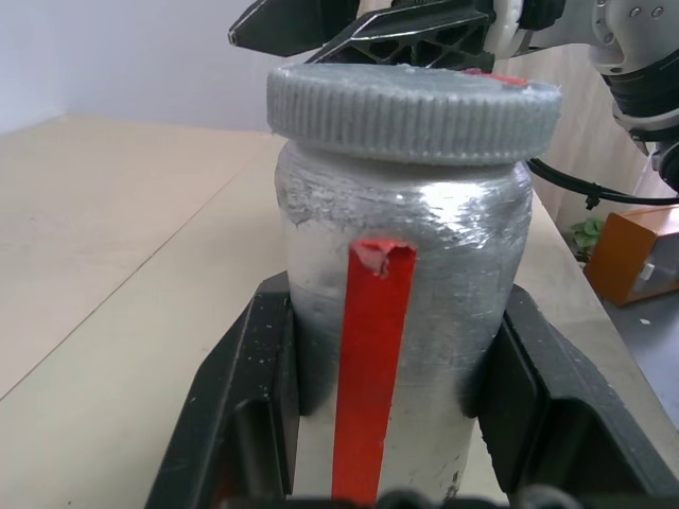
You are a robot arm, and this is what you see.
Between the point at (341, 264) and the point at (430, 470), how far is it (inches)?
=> I'd say 1.9 in.
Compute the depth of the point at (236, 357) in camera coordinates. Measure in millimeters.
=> The camera is 64 mm from the point at (236, 357).
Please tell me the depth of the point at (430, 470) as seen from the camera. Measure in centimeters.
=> Depth: 8.1 cm.
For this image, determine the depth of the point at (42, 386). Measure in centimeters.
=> Around 22.3 cm.
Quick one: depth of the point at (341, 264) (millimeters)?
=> About 62 mm.
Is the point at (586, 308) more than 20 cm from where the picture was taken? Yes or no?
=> yes
